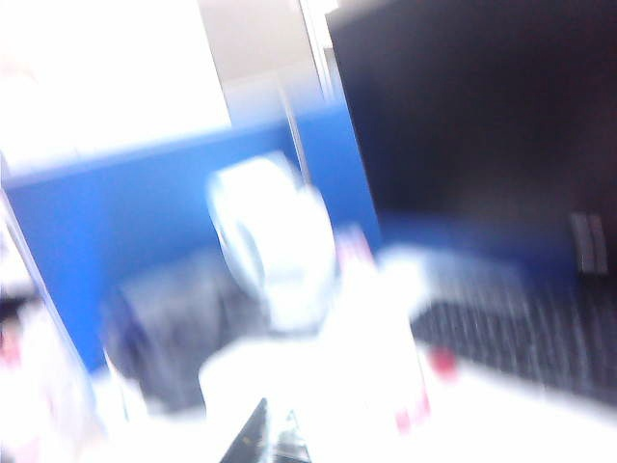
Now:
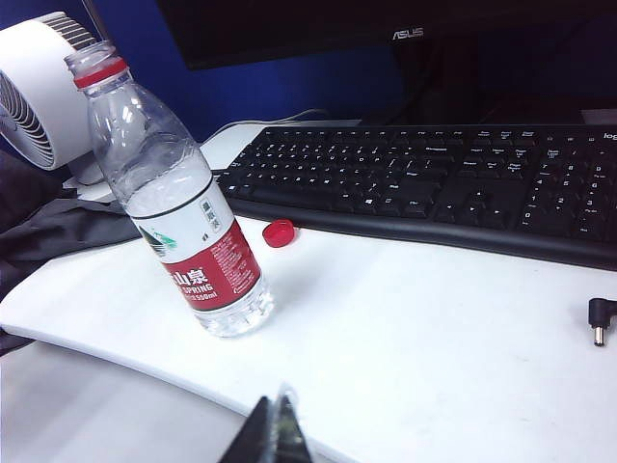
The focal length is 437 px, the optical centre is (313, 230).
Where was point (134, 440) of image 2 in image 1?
out of view
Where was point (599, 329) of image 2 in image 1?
out of view
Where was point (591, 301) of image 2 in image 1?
out of view
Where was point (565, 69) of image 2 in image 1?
out of view
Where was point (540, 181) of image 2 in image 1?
out of view
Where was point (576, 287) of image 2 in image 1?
out of view
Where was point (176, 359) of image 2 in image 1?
out of view
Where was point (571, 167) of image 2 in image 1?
out of view
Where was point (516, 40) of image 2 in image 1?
out of view
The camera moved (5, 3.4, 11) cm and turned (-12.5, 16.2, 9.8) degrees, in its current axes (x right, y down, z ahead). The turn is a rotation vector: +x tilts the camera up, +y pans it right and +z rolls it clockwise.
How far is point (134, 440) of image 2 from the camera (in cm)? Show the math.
In image 1: out of view, so can't triangulate
Depth ≈ 33.6 cm
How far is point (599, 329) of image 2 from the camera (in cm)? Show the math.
In image 1: out of view, so can't triangulate
Depth ≈ 26.5 cm
